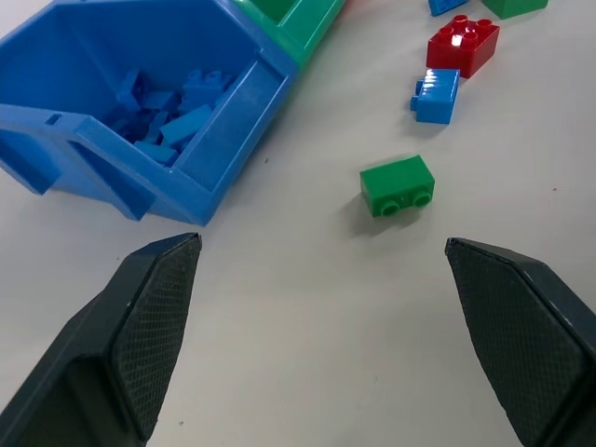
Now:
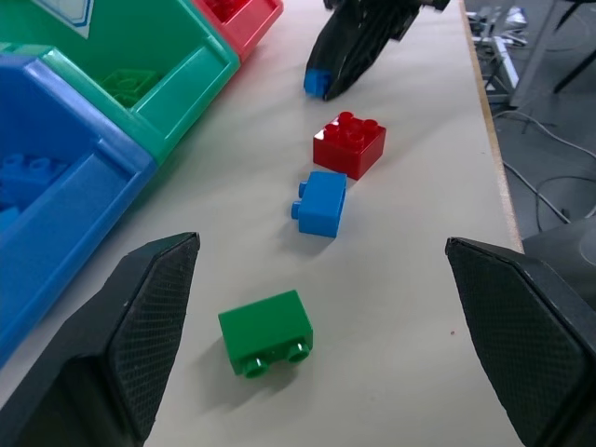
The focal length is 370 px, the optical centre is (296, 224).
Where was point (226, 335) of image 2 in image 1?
[368, 184]
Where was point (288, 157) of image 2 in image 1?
[403, 63]
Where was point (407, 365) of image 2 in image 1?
[512, 210]
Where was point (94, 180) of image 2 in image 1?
[259, 80]
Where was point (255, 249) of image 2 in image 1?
[380, 135]
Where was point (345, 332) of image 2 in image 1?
[458, 189]
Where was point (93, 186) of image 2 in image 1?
[259, 84]
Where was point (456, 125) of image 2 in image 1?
[578, 17]
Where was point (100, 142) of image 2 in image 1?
[261, 51]
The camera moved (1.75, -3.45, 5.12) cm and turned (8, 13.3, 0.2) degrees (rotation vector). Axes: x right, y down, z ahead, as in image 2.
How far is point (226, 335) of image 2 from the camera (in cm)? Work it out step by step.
In image 1: (368, 184)
Lens distortion: small
With the camera's turn undone = (368, 184) rotated by (-8, -13.3, -0.2) degrees = (281, 236)
Disparity in y = 236 - 335 = -99 px
Pixels from centre = 236 - 224 = 12 px
Depth = (focal length × move down - pixels from centre × move ahead) / disparity = (370 × (-3.45) - 12 × 5.12) / (-99) = (-1276.5 - 61.44) / (-99) = -1337.94 / (-99) = 13.5 cm
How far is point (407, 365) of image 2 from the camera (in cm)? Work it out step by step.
In image 1: (512, 210)
Lens distortion: small
With the camera's turn undone = (512, 210) rotated by (-8, -13.3, -0.2) degrees = (410, 260)
Disparity in y = 260 - 365 = -105 px
Pixels from centre = 260 - 224 = 36 px
Depth = (focal length × move down - pixels from centre × move ahead) / disparity = (370 × (-3.45) - 36 × 5.12) / (-105) = (-1276.5 - 184.32) / (-105) = -1460.82 / (-105) = 13.9 cm
